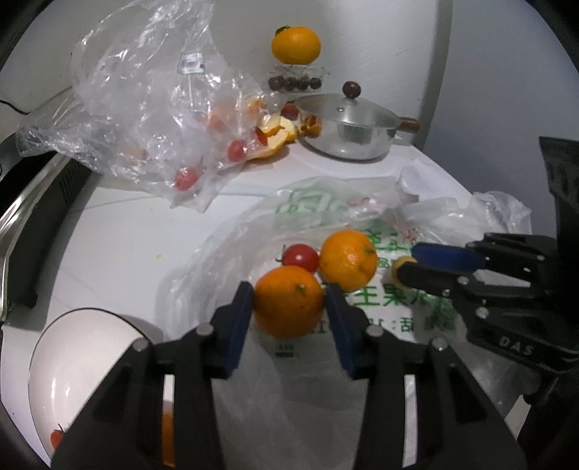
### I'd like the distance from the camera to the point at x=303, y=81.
It's about 369 mm away.

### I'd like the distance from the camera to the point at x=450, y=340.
It's about 127 mm away.

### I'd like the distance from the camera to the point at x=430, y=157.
It's about 480 mm away.

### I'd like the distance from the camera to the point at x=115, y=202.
It's about 229 mm away.

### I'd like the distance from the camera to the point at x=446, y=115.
It's about 380 mm away.

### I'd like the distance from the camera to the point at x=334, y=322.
It's about 94 mm away.

